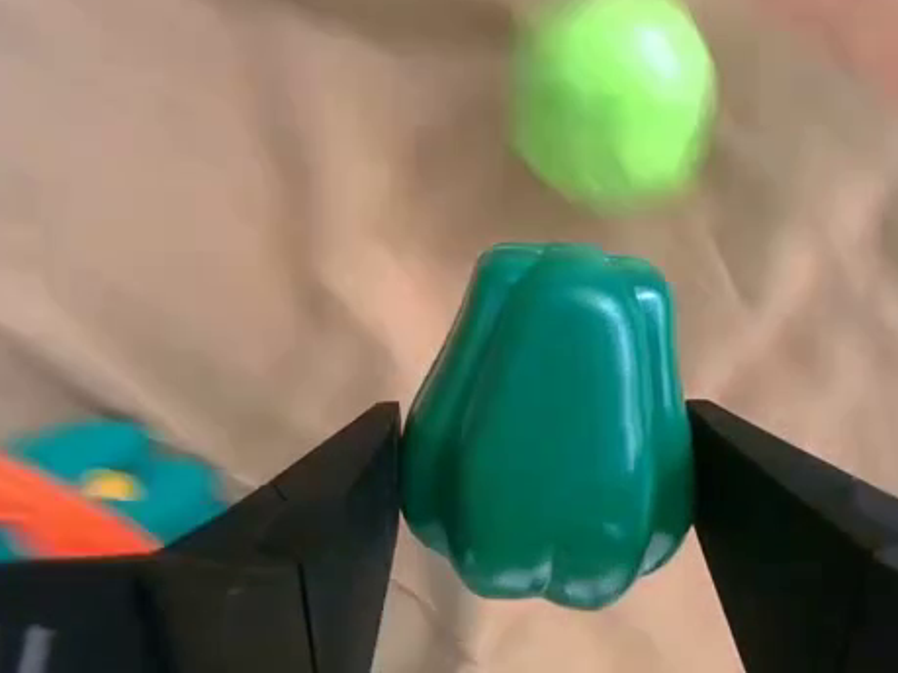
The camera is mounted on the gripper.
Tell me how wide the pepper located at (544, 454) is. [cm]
~4.2 cm
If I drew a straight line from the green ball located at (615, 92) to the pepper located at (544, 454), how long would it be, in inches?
~3.5 in
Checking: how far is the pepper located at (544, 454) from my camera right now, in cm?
~8.7 cm
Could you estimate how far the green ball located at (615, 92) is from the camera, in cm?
~13.8 cm
